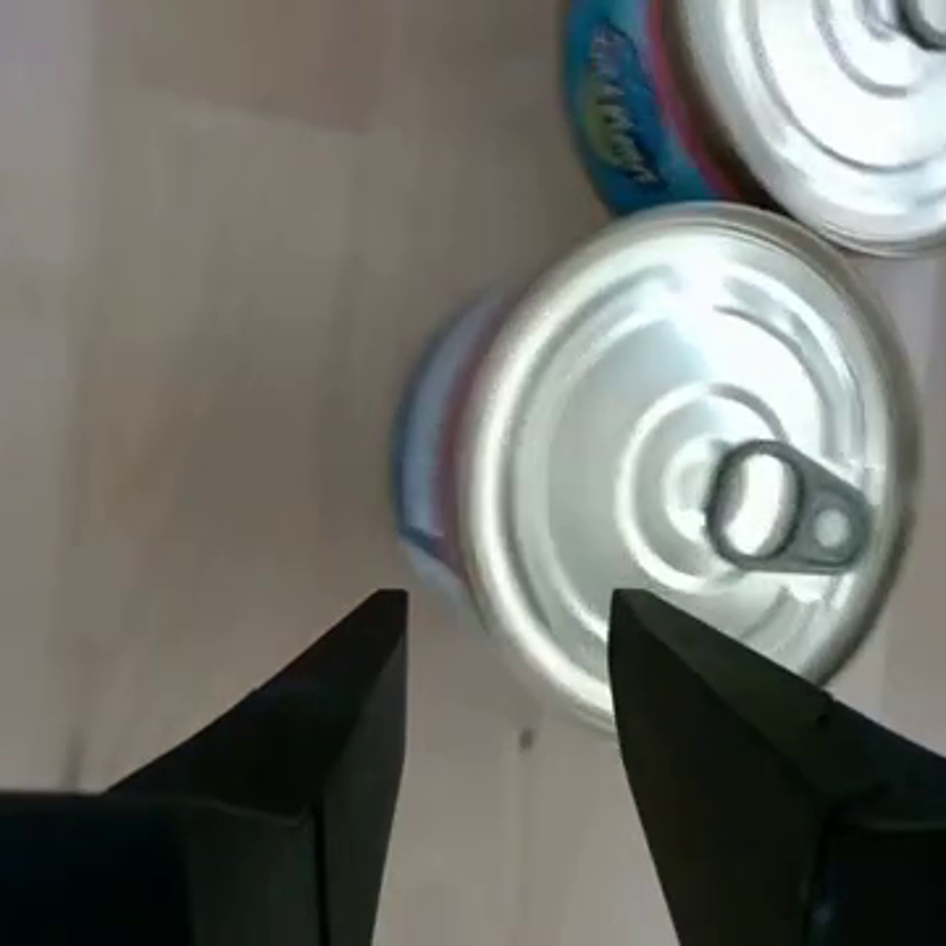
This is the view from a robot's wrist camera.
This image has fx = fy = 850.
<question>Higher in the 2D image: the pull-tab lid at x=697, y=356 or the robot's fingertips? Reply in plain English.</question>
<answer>In the 2D image, the pull-tab lid at x=697, y=356 appears higher than the robot's fingertips.</answer>
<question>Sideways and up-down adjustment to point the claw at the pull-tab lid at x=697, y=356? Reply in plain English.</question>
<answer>The end effector points straight at the pull-tab lid at x=697, y=356 after shifting 0.033 m to the right and 0.029 m up.</answer>
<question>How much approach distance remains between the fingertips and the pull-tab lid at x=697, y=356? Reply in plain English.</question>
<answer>Looking down the gripper's axis, the fingertips are behind the pull-tab lid at x=697, y=356 by 0.030 m.</answer>
